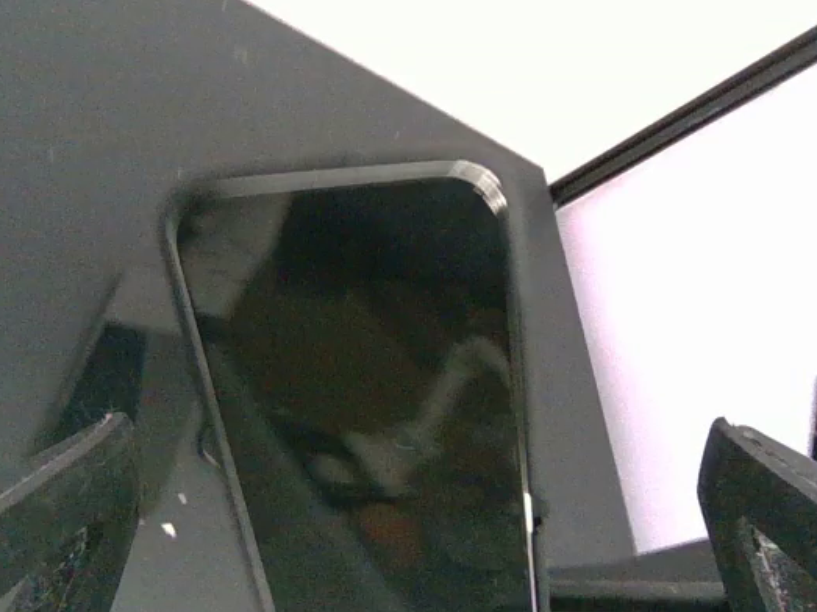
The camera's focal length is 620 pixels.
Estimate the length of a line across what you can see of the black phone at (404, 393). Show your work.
True size: about 7.5 cm
Edges: (209, 413), (523, 382)
Apparent size = sqrt((523 - 209)^2 + (413 - 382)^2) = 316 px
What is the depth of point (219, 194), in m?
0.126
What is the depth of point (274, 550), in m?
0.162
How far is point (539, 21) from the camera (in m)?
0.661
